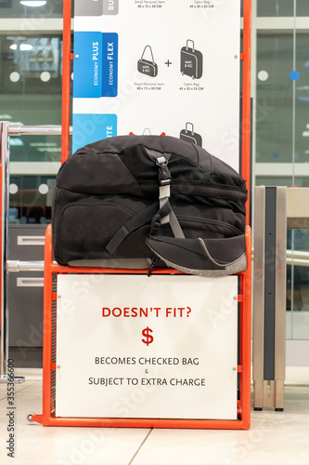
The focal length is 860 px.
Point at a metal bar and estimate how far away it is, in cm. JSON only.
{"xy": [280, 297], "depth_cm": 250.0}
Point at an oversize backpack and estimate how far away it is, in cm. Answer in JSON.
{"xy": [148, 206], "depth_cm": 217.4}
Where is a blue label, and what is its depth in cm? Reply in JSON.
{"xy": [96, 64], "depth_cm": 267.7}
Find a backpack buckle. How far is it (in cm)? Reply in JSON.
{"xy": [163, 171], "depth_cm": 214.6}
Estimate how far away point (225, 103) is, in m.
2.644
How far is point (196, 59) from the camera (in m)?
2.660
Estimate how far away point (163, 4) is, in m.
2.677
